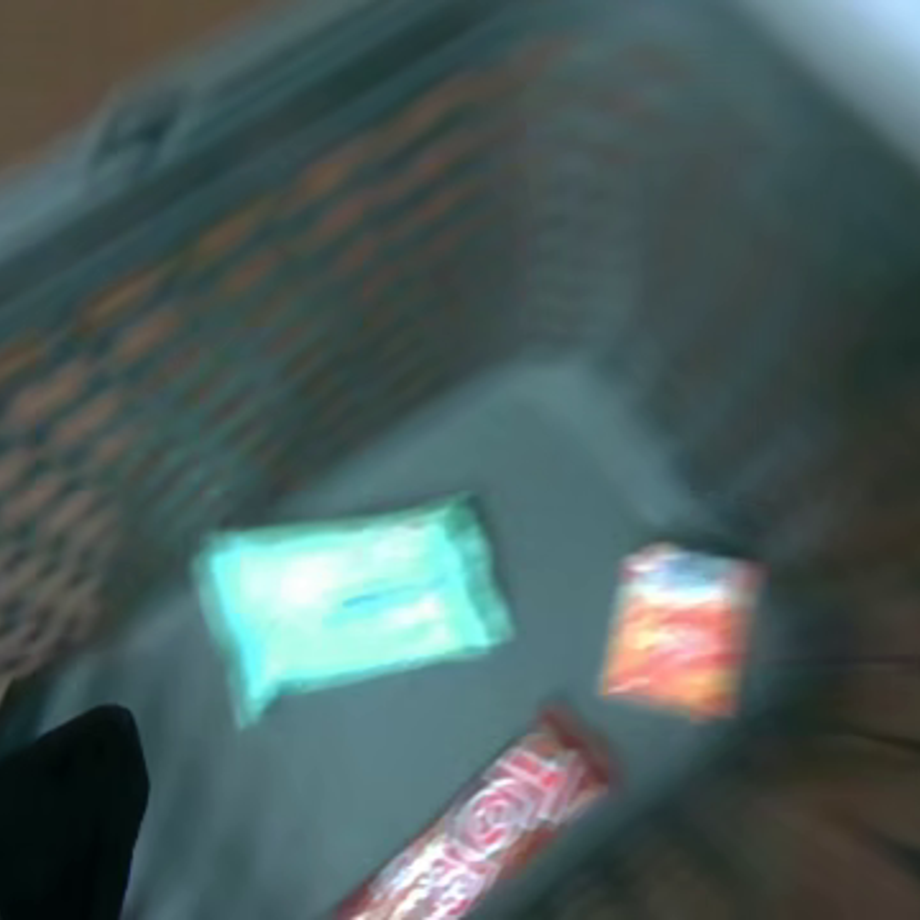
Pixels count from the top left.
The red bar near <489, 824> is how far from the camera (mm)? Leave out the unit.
392
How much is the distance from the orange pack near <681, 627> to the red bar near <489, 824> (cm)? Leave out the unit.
13.1
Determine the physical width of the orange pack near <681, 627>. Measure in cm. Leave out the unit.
6.8
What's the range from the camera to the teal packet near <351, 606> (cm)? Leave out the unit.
41.6
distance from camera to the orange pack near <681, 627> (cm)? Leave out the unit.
41.1
